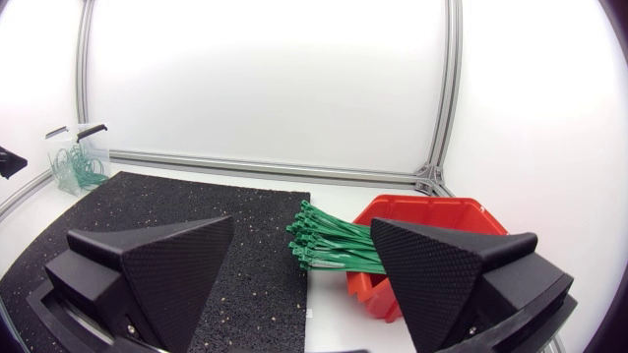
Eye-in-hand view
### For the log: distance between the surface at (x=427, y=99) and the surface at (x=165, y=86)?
approximately 78.7cm

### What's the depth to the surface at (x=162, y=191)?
approximately 45.9cm

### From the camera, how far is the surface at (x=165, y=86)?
approximately 53.7cm

